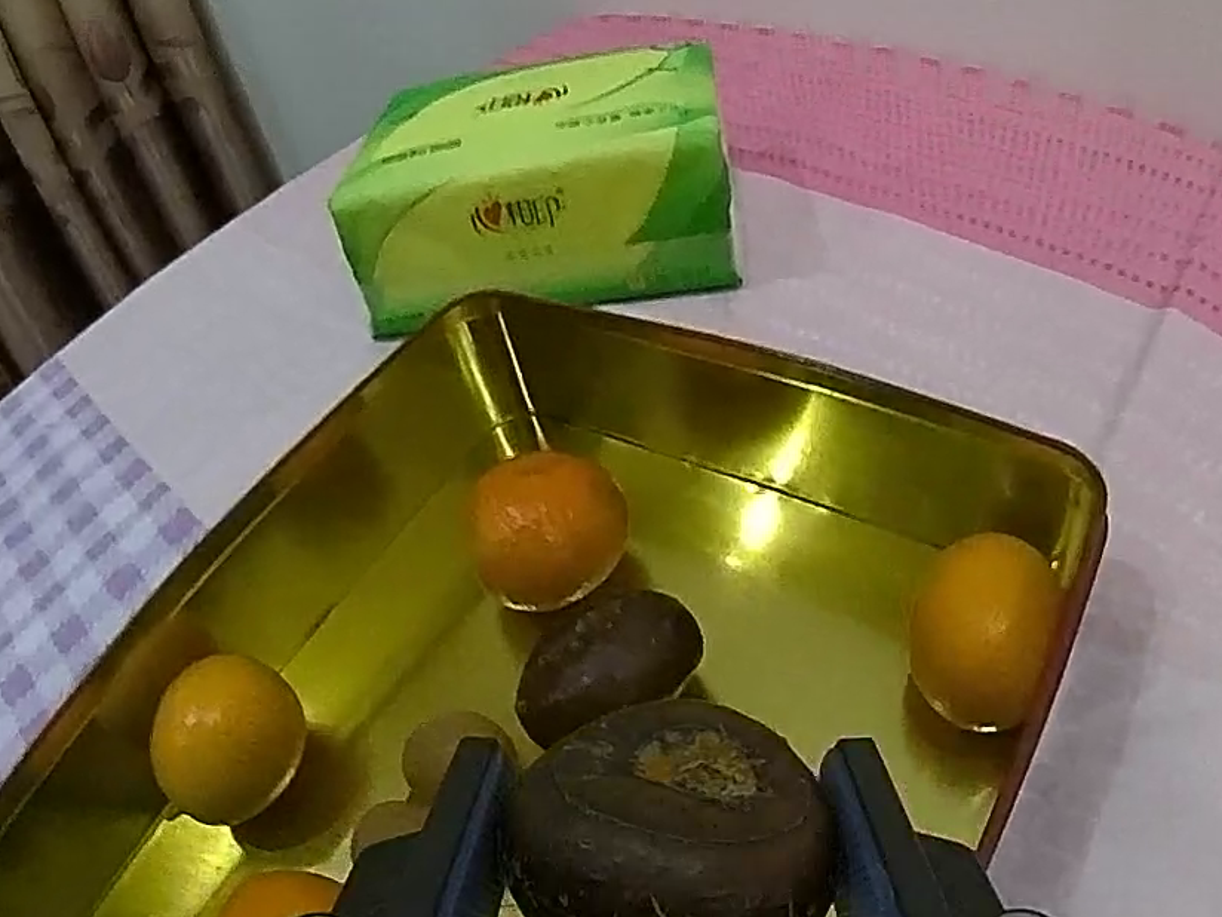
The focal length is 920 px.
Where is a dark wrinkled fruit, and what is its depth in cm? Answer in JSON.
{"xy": [666, 837], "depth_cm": 9.3}
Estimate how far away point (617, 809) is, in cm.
9.8
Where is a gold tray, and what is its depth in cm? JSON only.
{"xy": [798, 496], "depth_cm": 22.9}
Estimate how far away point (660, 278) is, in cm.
29.4
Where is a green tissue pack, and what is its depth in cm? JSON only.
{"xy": [576, 181], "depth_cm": 26.8}
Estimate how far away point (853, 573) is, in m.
0.215
